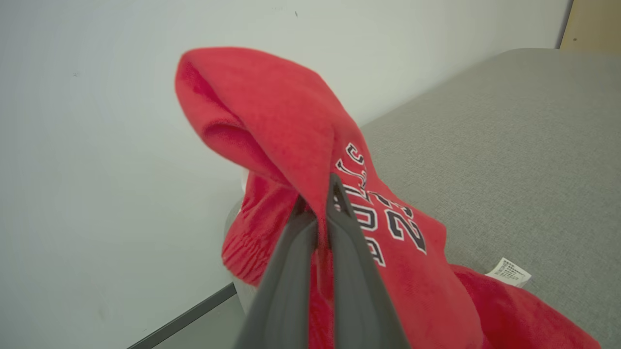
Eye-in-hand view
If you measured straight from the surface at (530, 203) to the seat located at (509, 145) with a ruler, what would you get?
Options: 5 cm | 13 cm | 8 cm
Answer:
13 cm
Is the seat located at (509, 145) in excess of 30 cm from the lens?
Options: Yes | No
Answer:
Yes
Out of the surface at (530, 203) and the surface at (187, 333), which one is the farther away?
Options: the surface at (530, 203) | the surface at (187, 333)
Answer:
the surface at (187, 333)
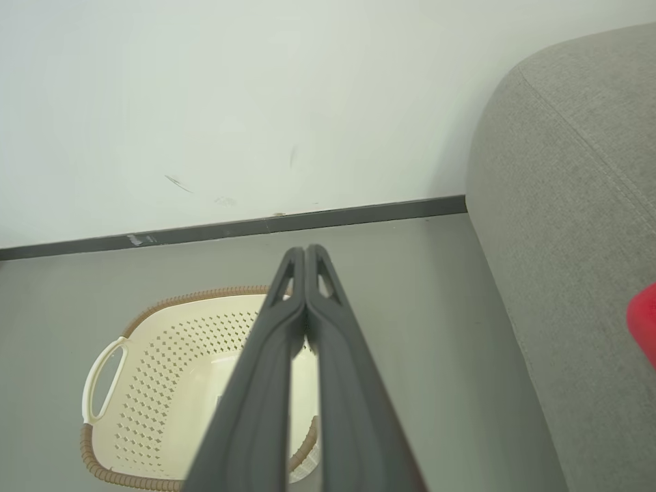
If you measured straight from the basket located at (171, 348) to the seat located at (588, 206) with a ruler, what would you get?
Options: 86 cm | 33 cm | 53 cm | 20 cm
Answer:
53 cm
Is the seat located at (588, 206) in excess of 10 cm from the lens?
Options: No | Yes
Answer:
Yes
